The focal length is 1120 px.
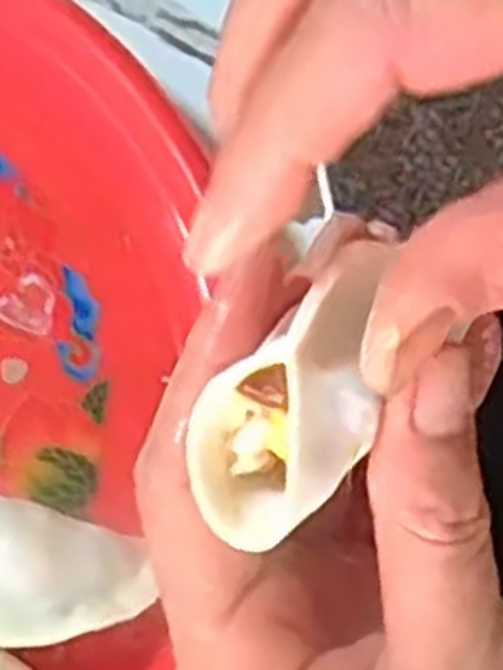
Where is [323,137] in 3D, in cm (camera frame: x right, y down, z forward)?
(1.1, -2.9, 16.6)

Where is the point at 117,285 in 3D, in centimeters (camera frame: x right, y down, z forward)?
(-3.9, -1.4, 31.9)

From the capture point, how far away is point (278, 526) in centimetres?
18.8

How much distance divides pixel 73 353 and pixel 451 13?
7.03 inches

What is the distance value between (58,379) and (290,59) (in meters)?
0.162

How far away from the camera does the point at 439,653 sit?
0.189 metres

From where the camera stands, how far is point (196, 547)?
0.192 m

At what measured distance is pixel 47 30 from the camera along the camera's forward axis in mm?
314

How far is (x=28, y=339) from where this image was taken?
30.9 centimetres

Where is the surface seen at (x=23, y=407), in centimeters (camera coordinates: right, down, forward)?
(-6.3, 2.0, 30.3)

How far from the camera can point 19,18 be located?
1.036 ft

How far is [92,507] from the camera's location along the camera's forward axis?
297 mm

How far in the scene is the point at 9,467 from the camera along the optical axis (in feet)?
0.974

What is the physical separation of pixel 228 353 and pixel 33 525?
0.344 ft

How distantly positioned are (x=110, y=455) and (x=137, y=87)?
0.102 m

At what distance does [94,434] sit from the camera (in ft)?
0.998
